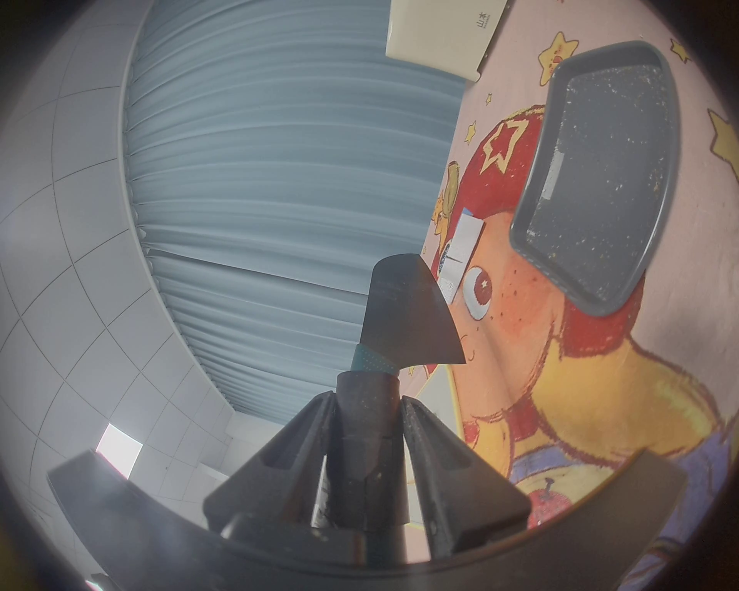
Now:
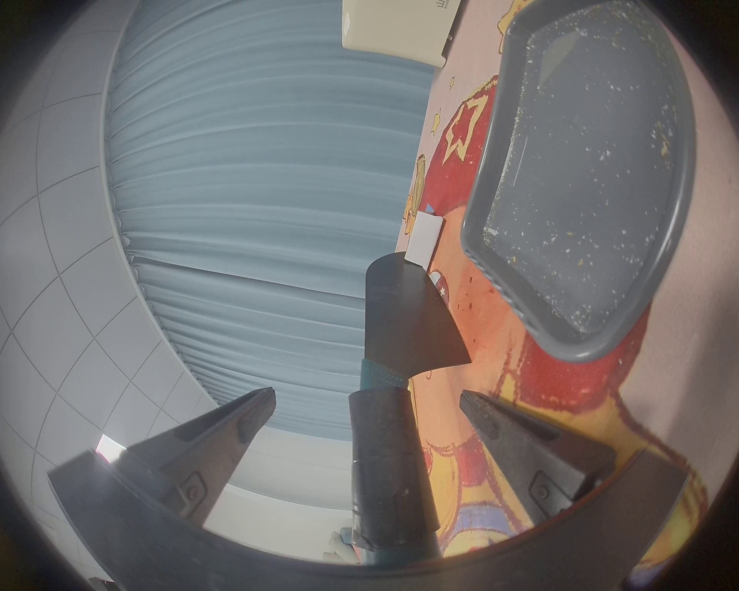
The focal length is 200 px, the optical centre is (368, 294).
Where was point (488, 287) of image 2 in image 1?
[532, 276]
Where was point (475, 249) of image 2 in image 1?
[522, 246]
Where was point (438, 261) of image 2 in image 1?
[478, 258]
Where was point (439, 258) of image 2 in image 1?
[480, 255]
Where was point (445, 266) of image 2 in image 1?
[486, 262]
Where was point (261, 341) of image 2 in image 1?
[274, 337]
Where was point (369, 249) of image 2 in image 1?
[388, 249]
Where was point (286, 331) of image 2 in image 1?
[300, 328]
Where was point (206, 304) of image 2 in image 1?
[221, 298]
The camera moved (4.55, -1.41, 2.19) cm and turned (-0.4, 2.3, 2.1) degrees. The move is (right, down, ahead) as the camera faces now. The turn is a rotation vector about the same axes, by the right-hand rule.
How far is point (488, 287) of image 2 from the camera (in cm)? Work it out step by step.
Match in image 1: (532, 276)
Lens distortion: too large to triangulate
Depth by eye ≈ 10.6 cm
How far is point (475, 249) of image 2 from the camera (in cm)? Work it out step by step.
Match in image 1: (522, 246)
Lens distortion: too large to triangulate
Depth by eye ≈ 10.4 cm
